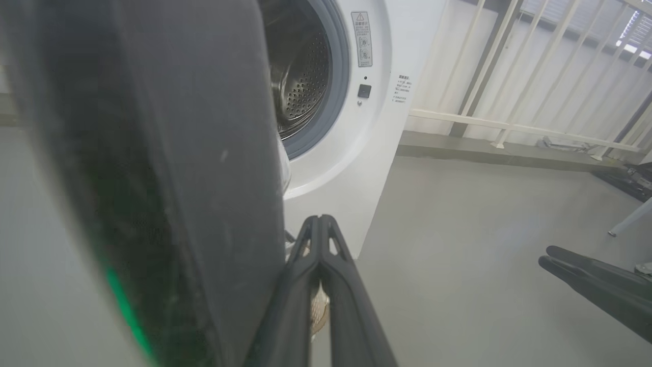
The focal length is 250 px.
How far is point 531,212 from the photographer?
1133mm

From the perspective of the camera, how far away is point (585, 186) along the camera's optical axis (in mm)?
1527

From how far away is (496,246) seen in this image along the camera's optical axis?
0.884 metres

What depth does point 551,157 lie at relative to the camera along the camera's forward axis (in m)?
1.670

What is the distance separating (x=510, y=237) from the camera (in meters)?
0.940

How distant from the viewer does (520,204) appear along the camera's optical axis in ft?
3.884

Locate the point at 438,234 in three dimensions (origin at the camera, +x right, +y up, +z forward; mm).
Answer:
(406, -200, 892)

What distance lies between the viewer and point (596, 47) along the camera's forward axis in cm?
136.5

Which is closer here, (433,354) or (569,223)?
(433,354)

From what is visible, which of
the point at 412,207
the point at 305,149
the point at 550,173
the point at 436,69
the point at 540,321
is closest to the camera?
the point at 305,149

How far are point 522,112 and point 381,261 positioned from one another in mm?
1480

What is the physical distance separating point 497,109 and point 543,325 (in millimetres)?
1275

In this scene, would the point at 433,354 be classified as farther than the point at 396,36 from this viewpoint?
Yes

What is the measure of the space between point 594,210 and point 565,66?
0.832m

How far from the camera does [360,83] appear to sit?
0.443m

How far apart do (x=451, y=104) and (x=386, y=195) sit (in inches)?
31.10

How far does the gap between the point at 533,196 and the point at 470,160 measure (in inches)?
14.77

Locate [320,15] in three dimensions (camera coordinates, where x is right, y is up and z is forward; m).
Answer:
(-0.005, 0.234, 0.359)

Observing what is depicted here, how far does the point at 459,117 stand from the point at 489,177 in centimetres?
38.4

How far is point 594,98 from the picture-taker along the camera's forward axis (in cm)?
157.2

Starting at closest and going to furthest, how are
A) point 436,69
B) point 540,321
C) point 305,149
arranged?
point 305,149 < point 540,321 < point 436,69

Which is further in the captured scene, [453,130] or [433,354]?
[453,130]

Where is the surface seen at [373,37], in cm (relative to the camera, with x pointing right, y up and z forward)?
(7.9, 22.3, 39.9)
